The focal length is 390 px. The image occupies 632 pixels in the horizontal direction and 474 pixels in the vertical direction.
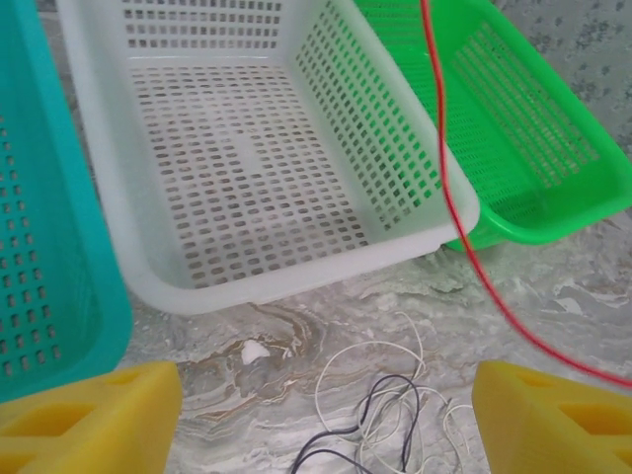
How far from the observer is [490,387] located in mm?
85

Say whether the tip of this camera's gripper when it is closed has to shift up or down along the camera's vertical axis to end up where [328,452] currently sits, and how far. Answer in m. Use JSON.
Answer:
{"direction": "down", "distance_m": 0.124}

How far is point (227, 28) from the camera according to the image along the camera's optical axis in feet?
1.379

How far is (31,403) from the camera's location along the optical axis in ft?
0.229

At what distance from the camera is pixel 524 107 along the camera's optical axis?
50.6 centimetres

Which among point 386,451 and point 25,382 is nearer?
point 25,382

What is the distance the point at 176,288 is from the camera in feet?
0.667

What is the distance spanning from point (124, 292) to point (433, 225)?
241 mm

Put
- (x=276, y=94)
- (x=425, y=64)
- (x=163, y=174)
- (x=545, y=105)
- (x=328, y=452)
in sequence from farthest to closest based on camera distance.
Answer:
(x=425, y=64) > (x=545, y=105) > (x=276, y=94) > (x=163, y=174) > (x=328, y=452)

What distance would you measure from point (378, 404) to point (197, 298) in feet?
0.600

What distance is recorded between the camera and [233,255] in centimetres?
33.0

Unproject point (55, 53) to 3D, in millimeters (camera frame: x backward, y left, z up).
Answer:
(-376, 260, 180)

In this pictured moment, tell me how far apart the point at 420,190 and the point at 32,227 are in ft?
1.030

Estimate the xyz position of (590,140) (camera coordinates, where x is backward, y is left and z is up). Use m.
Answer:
(-0.454, -0.319, 0.115)

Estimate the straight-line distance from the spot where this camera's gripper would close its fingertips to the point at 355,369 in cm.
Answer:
24.3

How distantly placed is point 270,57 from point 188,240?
26.4cm

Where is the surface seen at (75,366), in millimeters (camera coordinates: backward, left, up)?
(-173, 110, -58)

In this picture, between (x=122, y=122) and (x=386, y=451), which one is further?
(x=122, y=122)

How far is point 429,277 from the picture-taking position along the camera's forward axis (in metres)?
0.392

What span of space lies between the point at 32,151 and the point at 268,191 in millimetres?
197

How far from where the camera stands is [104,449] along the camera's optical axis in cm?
6.4

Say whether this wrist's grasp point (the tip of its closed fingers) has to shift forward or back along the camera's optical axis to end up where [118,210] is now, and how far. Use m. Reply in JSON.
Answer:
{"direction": "forward", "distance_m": 0.120}

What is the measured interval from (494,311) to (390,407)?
0.523ft

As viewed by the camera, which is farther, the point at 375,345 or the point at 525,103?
the point at 525,103

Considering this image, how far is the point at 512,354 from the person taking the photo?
0.379m

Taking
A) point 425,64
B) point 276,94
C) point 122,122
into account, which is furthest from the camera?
point 425,64

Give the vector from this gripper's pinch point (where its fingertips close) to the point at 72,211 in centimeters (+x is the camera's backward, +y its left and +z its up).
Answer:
(-11.5, 13.6, 4.9)
